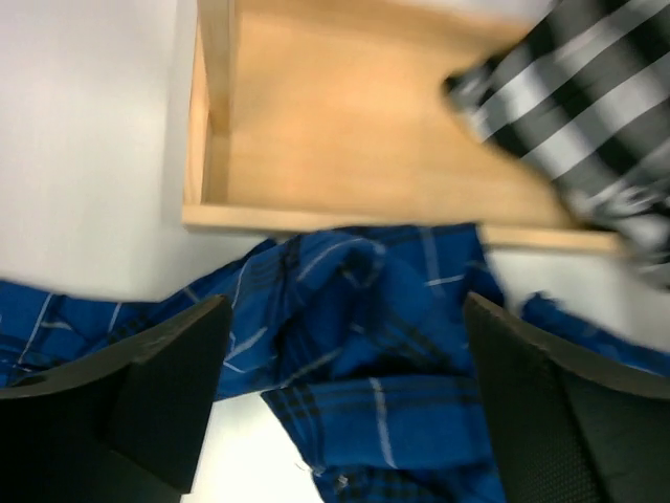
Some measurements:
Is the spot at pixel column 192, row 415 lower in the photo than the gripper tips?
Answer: Yes.
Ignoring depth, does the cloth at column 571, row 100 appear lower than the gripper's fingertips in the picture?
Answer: No.
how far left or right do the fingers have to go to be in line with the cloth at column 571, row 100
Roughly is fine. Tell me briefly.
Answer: 10 inches to the right, more or less.
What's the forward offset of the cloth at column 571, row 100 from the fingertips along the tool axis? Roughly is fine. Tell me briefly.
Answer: About 13 inches.
